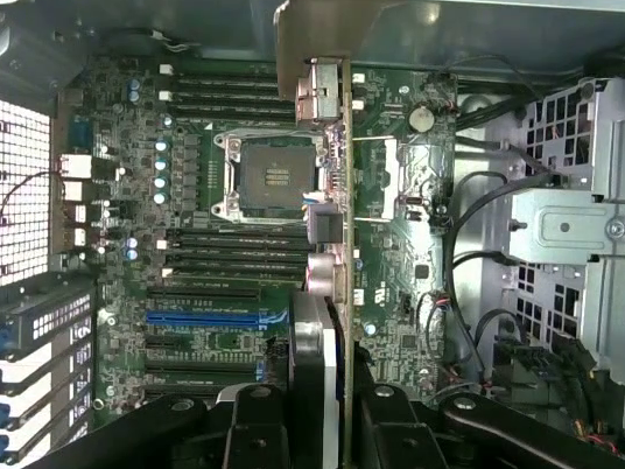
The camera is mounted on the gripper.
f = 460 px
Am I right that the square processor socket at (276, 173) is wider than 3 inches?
no
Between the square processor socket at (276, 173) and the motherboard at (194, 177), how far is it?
2.6 inches
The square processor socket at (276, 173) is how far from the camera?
14.4 inches
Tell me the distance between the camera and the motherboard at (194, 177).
14.2 inches
